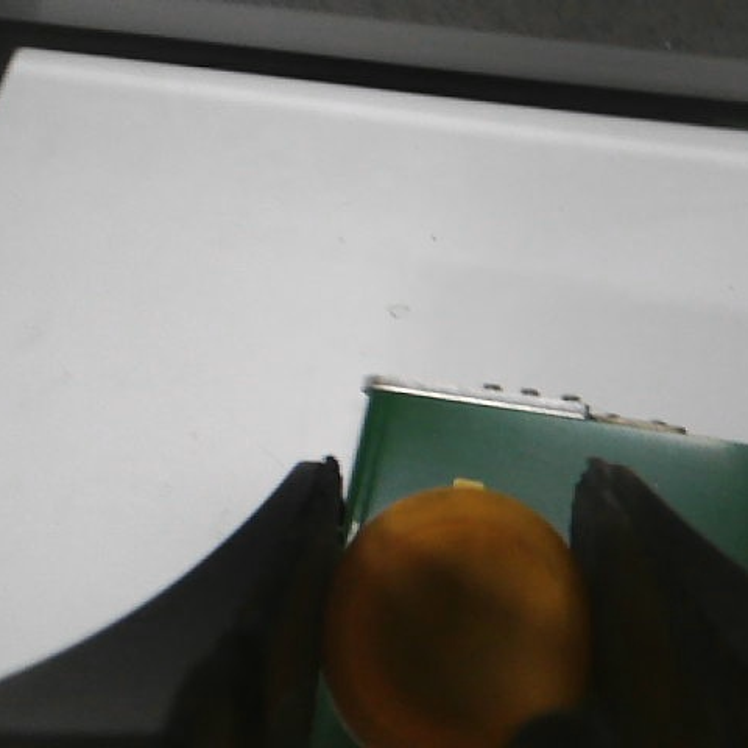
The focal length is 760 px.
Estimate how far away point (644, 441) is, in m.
0.259
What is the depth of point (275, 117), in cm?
38.4
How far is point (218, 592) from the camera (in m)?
0.081
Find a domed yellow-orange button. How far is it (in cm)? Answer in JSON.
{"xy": [455, 624], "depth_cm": 10.7}
